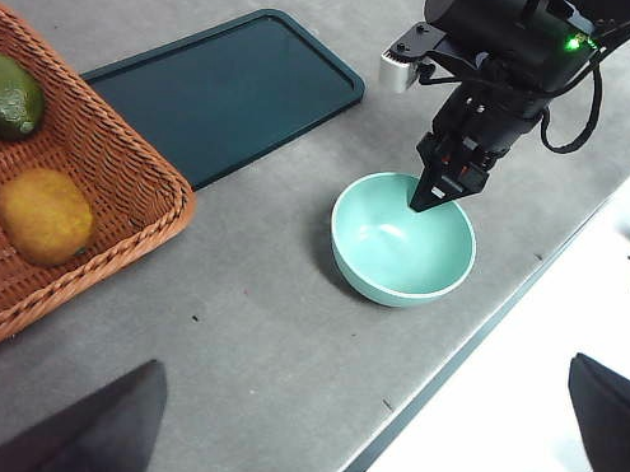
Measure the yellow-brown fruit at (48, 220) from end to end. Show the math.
Actual span ~ 6.8 cm
Endpoints: (20, 174), (72, 258)
Span in the image = sqrt((72 - 20)**2 + (258 - 174)**2) = 99 px
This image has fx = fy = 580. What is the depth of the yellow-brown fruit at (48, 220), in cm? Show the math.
Distance = focal length * actual span / span in the image = 580 * 6.8 / 99 = 39.8 cm
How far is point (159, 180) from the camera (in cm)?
42.6
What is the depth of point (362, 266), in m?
0.492
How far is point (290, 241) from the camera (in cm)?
49.4
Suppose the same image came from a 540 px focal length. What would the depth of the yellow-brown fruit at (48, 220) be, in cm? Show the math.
Distance = focal length * actual span / span in the image = 540 * 6.8 / 99 = 37.1 cm
